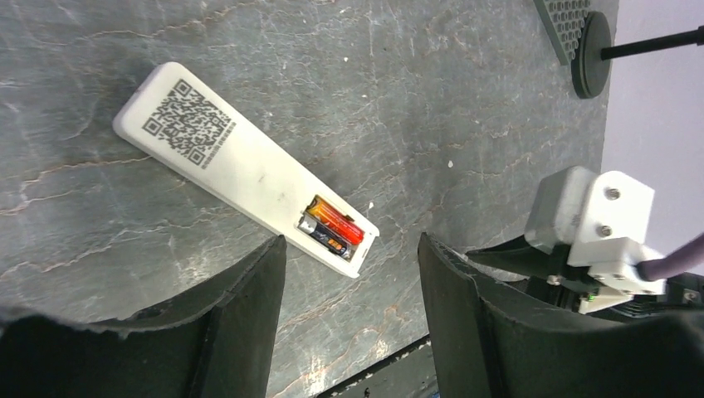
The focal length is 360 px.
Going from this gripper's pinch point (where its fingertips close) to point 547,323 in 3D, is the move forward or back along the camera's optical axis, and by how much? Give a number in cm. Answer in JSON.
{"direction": "back", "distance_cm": 8.6}

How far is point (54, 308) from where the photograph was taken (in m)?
0.14

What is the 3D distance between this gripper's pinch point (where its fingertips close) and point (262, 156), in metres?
0.06

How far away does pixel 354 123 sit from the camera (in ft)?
0.76

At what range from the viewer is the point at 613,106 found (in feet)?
2.09

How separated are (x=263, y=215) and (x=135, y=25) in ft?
0.32

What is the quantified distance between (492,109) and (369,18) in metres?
0.17

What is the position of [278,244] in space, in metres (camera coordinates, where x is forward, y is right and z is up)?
(0.135, -0.030, -0.017)

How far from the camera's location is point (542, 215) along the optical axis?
176mm

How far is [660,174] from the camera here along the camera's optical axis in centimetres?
60.2

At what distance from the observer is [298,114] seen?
20.2cm

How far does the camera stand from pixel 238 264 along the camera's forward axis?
111 millimetres

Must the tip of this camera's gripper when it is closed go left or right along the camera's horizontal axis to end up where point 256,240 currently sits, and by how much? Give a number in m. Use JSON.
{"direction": "left", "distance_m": 0.052}

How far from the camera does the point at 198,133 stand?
0.15m

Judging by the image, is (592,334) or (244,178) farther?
(244,178)

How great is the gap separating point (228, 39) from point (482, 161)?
0.837 feet

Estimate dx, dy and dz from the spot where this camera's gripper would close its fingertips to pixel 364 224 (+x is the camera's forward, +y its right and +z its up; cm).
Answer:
(7.0, 0.6, 0.4)

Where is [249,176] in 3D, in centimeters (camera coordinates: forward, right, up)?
(16.5, -5.0, 1.1)

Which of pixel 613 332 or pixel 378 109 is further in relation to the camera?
pixel 378 109

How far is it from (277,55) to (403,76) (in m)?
0.10

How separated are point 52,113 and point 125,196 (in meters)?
0.04

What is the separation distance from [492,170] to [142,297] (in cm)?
31.6

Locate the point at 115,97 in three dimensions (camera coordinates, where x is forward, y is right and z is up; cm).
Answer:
(14.4, -9.8, 4.2)

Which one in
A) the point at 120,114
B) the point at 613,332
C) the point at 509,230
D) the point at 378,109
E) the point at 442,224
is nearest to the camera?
the point at 613,332

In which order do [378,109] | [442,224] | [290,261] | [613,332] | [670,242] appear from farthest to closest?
[670,242] → [442,224] → [378,109] → [290,261] → [613,332]

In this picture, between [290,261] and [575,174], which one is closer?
[575,174]

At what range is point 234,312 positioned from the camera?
85 millimetres
